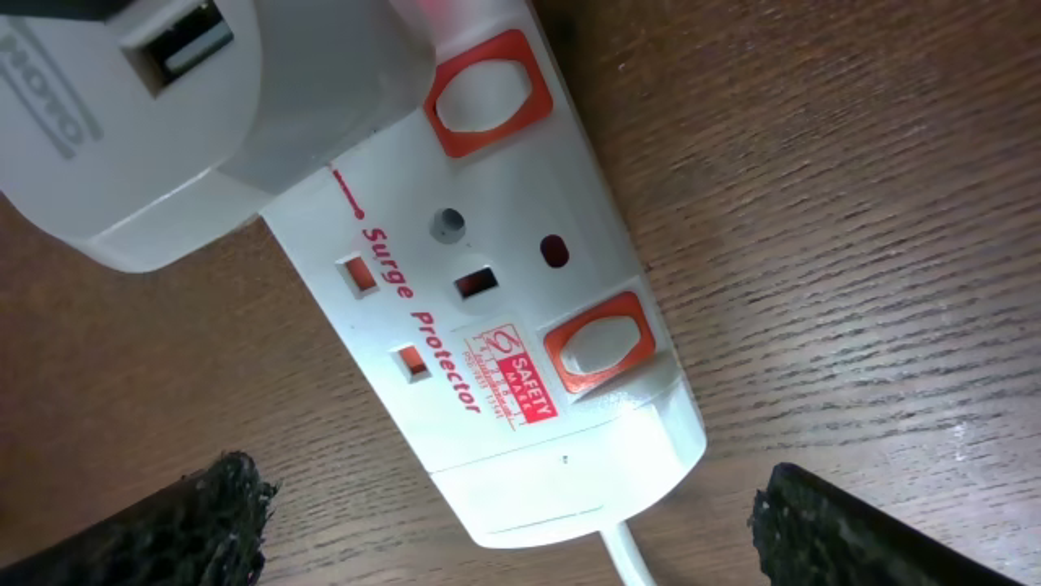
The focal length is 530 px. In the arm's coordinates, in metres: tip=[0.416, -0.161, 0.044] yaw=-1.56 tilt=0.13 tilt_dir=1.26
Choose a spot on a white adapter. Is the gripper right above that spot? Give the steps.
White adapter: at (179, 113)
Where the gripper would land: (528, 409)
Gap right in the picture ≈ -0.040 m
Gap up in the picture ≈ 0.063 m
Picture right, in the arm's axes = (cos(yaw), sin(yaw)) = (cos(-1.56), sin(-1.56)) = (0.011, -1.000)
Picture up, in the arm's axes = (-sin(yaw), cos(yaw)) = (1.000, 0.011)
Move = gap right · picture right + gap up · picture up = -0.040 · (0.011, -1.000) + 0.063 · (1.000, 0.011) = (0.063, 0.041) m
Target = tip + move = (0.416, -0.161) + (0.063, 0.041) = (0.479, -0.120) m
Length of the move = √(0.063² + 0.041²) = 0.075 m
Lined up (within 0.02 m)? 0.075 ≥ 0.02, so no
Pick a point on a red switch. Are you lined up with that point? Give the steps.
Red switch: at (594, 344)
Where the gripper would land: (528, 409)
Gap right in the picture ≈ 0.014 m
Gap up in the picture ≈ 0.016 m
Picture right, in the arm's axes = (cos(yaw), sin(yaw)) = (cos(-1.56), sin(-1.56)) = (0.011, -1.000)
Picture up, in the arm's axes = (-sin(yaw), cos(yaw)) = (1.000, 0.011)
Move = gap right · picture right + gap up · picture up = 0.014 · (0.011, -1.000) + 0.016 · (1.000, 0.011) = (0.016, -0.014) m
Target = tip + move = (0.416, -0.161) + (0.016, -0.014) = (0.432, -0.175) m
Length of the move = √(0.016² + (-0.014)²) = 0.021 m
Lined up (within 0.02 m)? 0.021 ≥ 0.02, so no
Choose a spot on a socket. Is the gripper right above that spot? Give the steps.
Socket: at (487, 310)
Where the gripper would land: (528, 409)
Gap right in the picture ≈ -0.009 m
Gap up in the picture ≈ 0.023 m
Picture right, in the arm's axes = (cos(yaw), sin(yaw)) = (cos(-1.56), sin(-1.56)) = (0.011, -1.000)
Picture up, in the arm's axes = (-sin(yaw), cos(yaw)) = (1.000, 0.011)
Move = gap right · picture right + gap up · picture up = -0.009 · (0.011, -1.000) + 0.023 · (1.000, 0.011) = (0.023, 0.009) m
Target = tip + move = (0.416, -0.161) + (0.023, 0.009) = (0.439, -0.152) m
Length of the move = √(0.023² + 0.009²) = 0.025 m
Lined up (within 0.02 m)? 0.025 ≥ 0.02, so no
